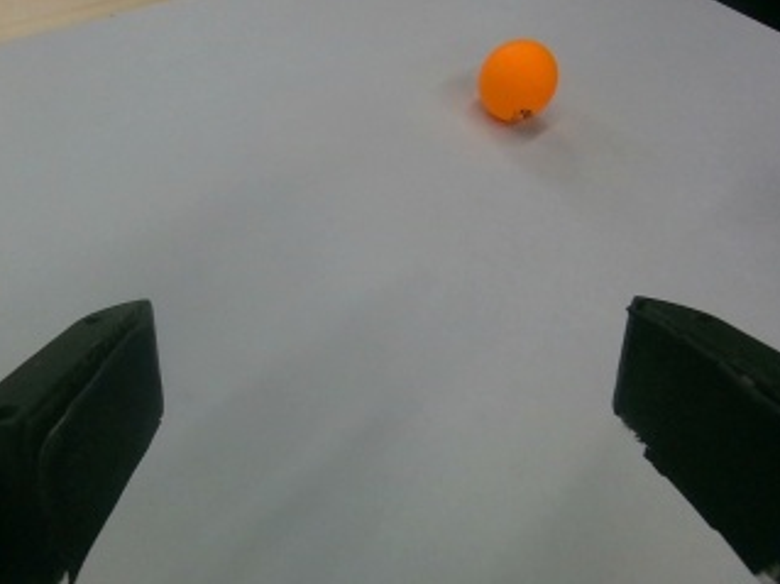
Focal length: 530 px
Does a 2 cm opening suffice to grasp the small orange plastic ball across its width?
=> nope
